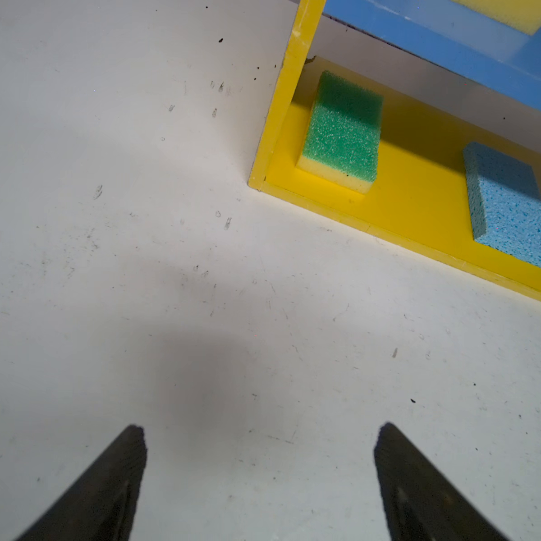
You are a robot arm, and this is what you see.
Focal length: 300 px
the blue sponge located at (508, 211) left-right relation to gripper	right
approach-axis distance from fingertips to the blue sponge located at (508, 211)	217mm
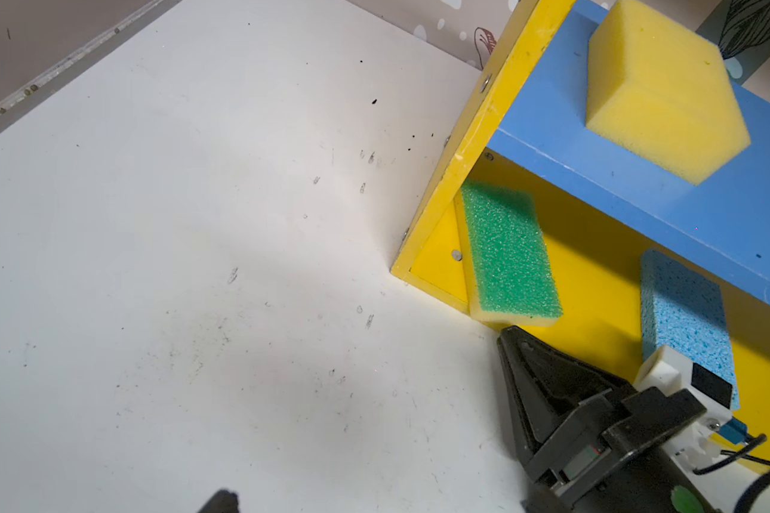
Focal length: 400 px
the green sponge located at (511, 290) left-right relation to gripper	right
approach-axis distance from fingertips to the blue sponge located at (683, 310)	236mm
